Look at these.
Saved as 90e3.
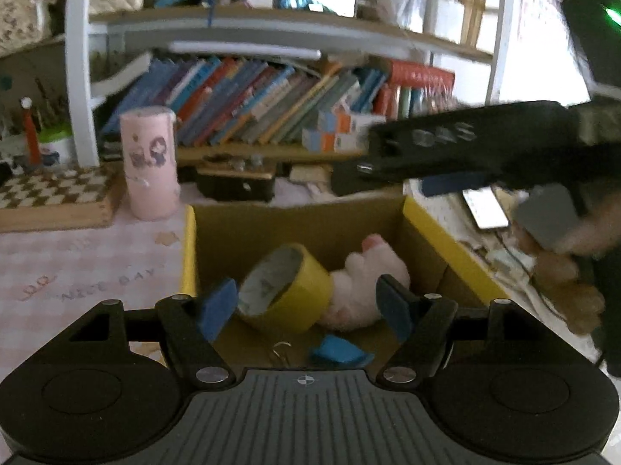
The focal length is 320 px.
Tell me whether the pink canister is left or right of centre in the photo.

left

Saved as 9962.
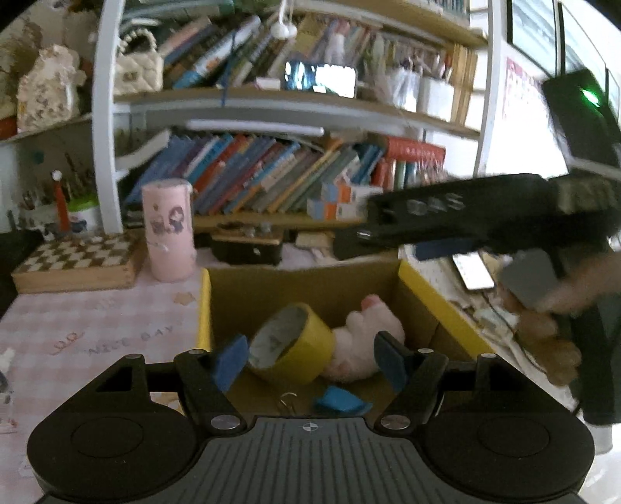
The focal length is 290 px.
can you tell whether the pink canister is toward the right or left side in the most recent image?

left

